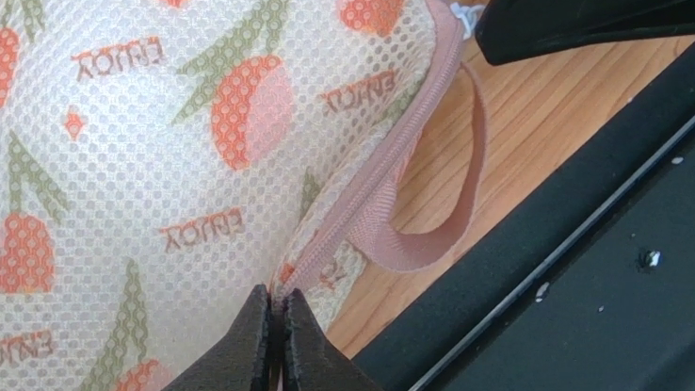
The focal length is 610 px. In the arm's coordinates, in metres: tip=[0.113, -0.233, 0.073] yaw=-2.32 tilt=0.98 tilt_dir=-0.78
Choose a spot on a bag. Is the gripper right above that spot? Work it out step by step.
Bag: pixel (93, 122)
Going straight down, the gripper lands at: (270, 301)
Error right in the picture: about -0.047 m
Error up in the picture: about 0.045 m
Picture right, in the arm's axes = (cos(yaw), sin(yaw)) = (cos(-2.32), sin(-2.32)) = (-0.681, -0.732)
Picture up, in the arm's axes = (-sin(yaw), cos(yaw)) = (0.732, -0.681)
Move = error right * picture right + error up * picture up = -0.047 * (-0.681, -0.732) + 0.045 * (0.732, -0.681) = (0.065, 0.004) m
New position = tip + move = (0.113, -0.233) + (0.065, 0.004) = (0.178, -0.229) m
Length of the move = sqrt(0.065^2 + 0.004^2) = 0.065 m
Lined up (within 0.02 m)? 0.065 >= 0.02, so no
